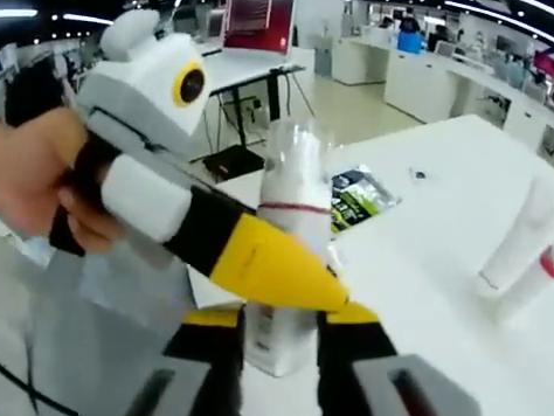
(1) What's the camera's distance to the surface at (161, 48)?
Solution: 0.097 meters
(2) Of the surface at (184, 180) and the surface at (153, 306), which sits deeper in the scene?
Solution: the surface at (153, 306)
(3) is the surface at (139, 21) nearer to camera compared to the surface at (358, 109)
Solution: yep
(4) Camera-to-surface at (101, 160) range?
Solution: 0.078 meters
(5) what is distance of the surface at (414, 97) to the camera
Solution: 2.406 meters
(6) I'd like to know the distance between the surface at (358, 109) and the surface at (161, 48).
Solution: 3.022 meters
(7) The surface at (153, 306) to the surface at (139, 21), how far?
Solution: 0.313 meters
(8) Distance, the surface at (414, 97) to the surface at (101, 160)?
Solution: 3.177 meters
